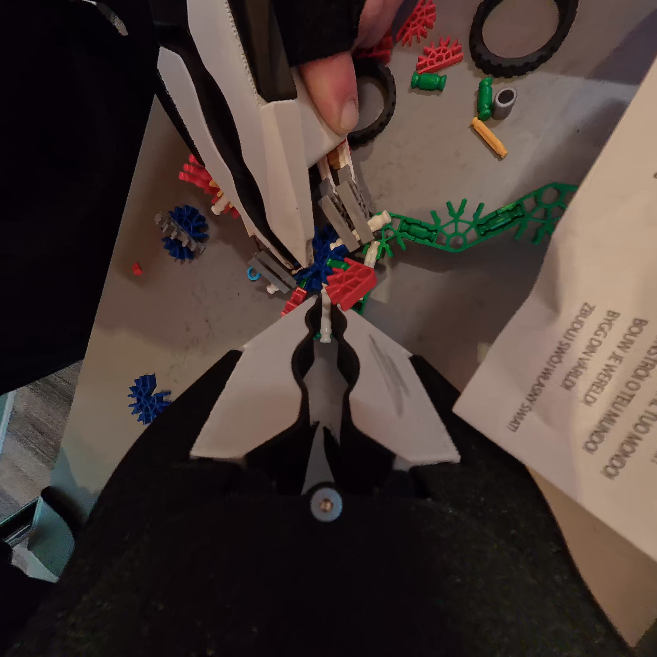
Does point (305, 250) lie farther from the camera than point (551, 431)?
yes

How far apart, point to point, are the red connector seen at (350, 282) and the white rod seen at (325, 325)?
approx. 0.9 inches

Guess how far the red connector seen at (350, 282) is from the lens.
approx. 5.1 inches

